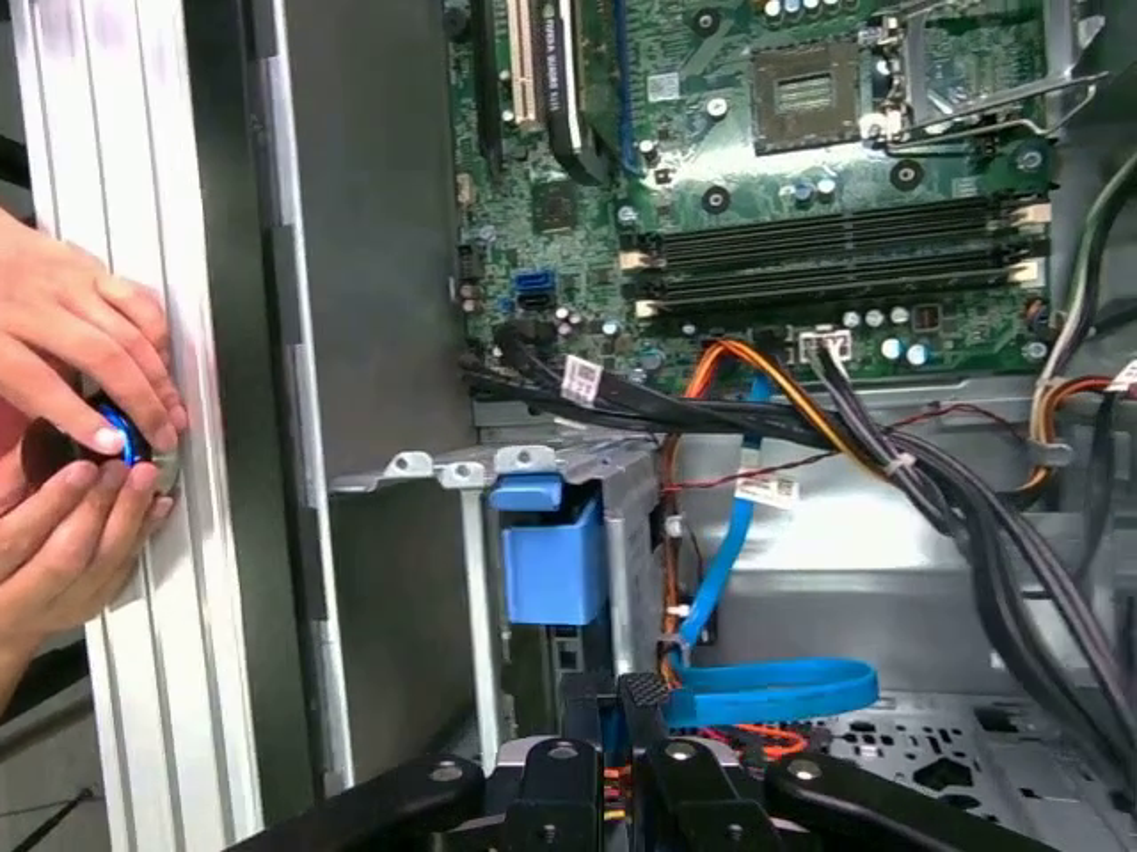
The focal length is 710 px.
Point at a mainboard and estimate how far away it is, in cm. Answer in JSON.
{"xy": [787, 176], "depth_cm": 29.3}
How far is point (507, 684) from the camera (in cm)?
19.7
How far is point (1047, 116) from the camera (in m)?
0.264
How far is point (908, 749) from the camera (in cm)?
28.3
